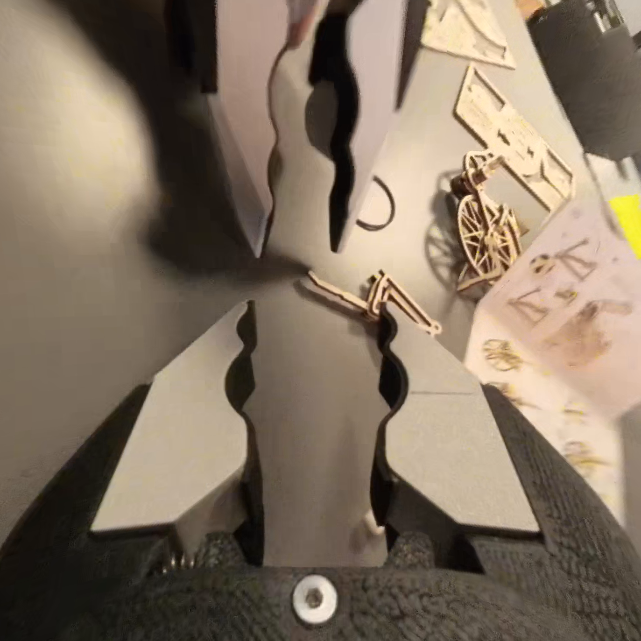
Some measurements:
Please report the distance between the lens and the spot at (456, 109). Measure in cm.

32.2 cm

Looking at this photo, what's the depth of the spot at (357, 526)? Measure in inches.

6.4 in

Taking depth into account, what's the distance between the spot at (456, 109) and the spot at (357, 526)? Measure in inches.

12.7 in

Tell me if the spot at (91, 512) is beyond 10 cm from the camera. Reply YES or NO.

NO

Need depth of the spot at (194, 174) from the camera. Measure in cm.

17.7 cm

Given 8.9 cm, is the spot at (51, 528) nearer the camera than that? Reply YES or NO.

YES

